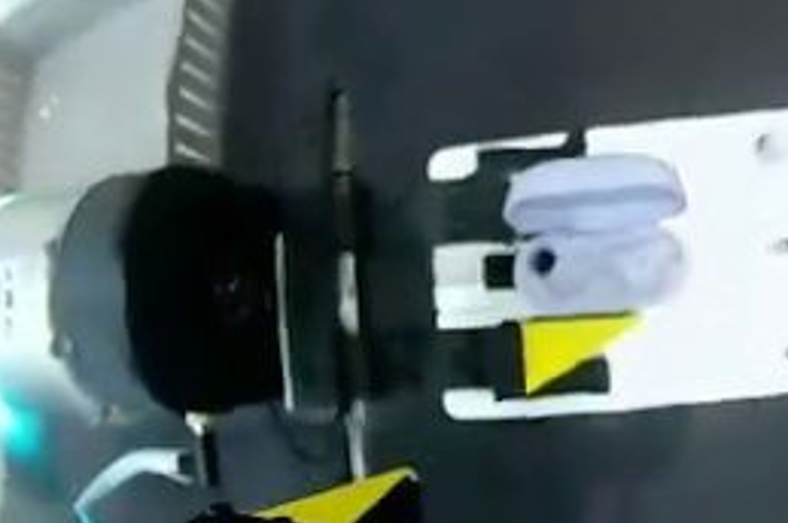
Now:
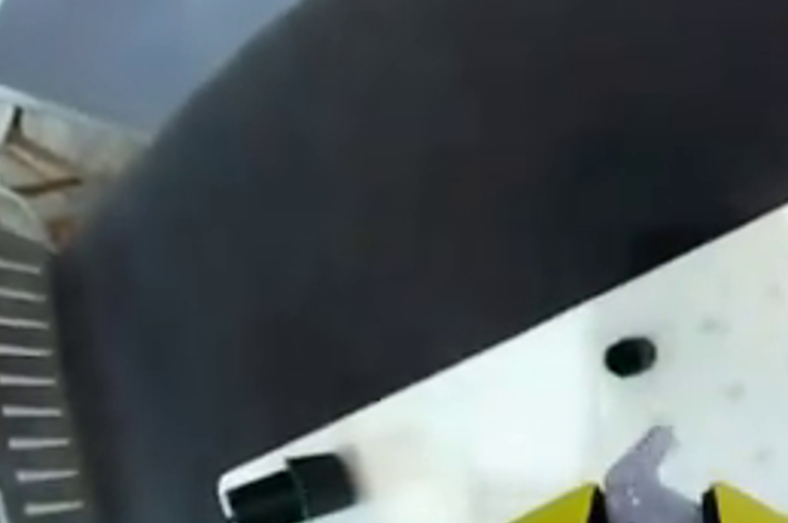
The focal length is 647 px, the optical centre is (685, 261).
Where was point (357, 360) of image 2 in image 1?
[593, 106]
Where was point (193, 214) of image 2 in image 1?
out of view
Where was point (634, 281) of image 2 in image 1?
[780, 114]
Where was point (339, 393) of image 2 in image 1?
[570, 121]
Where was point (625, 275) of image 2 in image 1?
[771, 112]
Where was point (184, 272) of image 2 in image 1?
[436, 15]
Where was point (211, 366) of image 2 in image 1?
[447, 81]
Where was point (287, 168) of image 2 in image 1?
out of view
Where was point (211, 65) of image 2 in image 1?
out of view
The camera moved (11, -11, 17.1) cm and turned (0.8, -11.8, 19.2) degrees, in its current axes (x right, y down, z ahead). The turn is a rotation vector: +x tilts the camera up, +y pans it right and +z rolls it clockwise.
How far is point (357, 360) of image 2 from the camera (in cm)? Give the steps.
In image 1: (593, 106)
Lens distortion: too large to triangulate
Depth by eye: about 20.4 cm
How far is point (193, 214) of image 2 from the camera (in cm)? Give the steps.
In image 1: out of view, so can't triangulate
Depth by eye: about 23.7 cm
